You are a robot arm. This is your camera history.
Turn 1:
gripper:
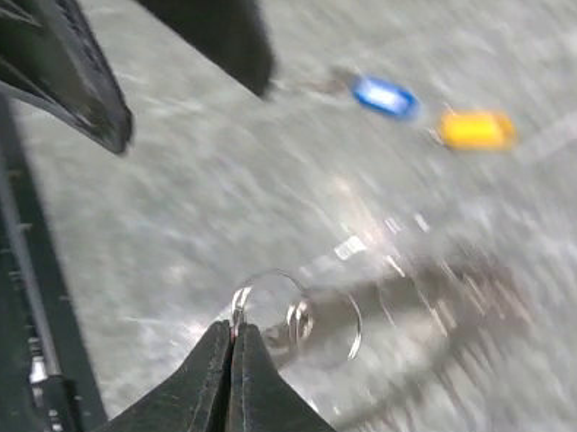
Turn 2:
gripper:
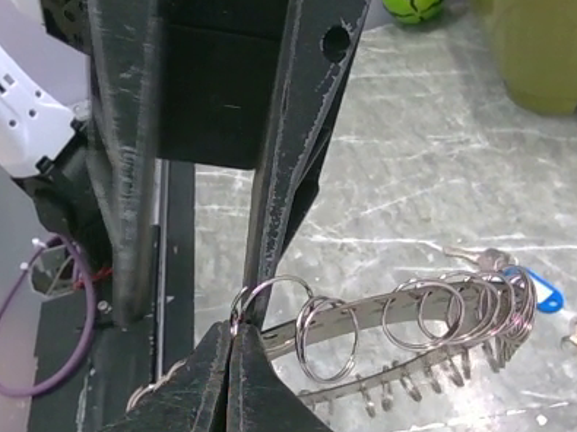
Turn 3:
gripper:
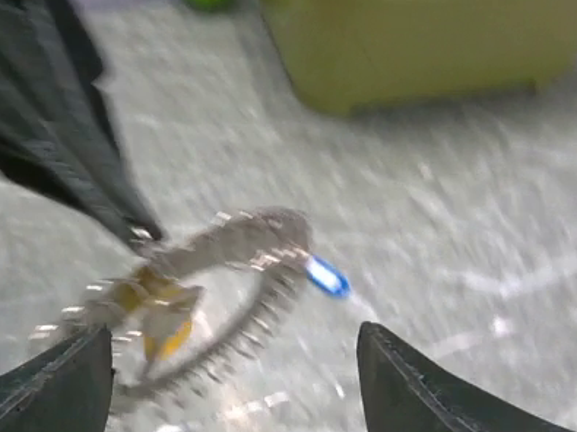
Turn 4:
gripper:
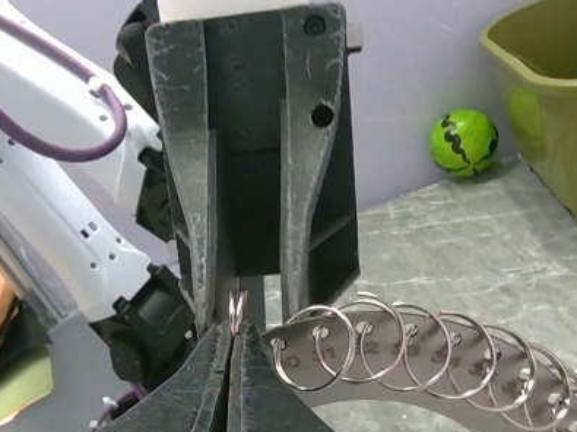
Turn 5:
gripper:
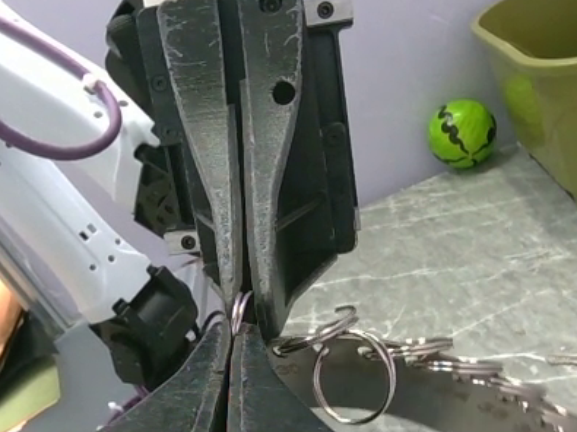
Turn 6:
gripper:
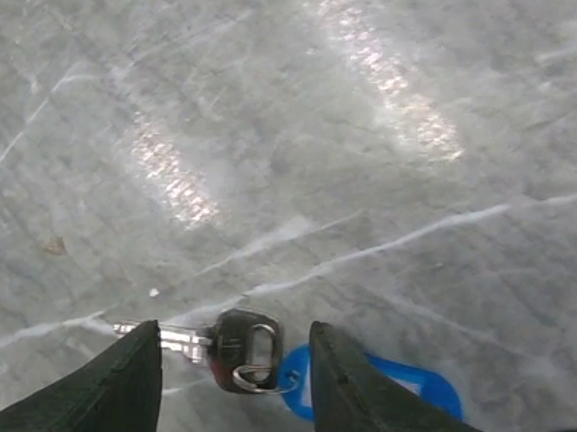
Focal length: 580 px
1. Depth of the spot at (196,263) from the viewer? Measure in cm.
16.5 centimeters
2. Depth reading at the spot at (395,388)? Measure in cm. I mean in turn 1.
35.0 centimeters
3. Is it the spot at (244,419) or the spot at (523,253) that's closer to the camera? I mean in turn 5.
the spot at (244,419)
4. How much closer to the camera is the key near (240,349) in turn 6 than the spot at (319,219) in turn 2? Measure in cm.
39.7 centimeters
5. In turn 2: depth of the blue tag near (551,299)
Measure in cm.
44.3 centimeters
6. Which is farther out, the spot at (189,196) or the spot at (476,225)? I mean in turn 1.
the spot at (189,196)
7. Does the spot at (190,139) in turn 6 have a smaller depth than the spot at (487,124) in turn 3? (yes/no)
yes
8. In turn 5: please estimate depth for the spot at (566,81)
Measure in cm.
48.4 centimeters
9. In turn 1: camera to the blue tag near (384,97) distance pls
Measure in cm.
43.7 centimeters
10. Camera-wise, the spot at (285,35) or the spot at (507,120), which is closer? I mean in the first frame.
the spot at (507,120)
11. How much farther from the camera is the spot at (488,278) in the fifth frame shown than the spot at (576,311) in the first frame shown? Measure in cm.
20.7 centimeters
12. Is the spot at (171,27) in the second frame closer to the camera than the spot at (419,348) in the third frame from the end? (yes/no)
no
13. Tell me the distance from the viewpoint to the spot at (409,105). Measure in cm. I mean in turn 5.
75.6 centimeters
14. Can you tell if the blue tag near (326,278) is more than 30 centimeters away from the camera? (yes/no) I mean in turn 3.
yes
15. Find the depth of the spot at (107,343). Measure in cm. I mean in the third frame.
13.7 centimeters
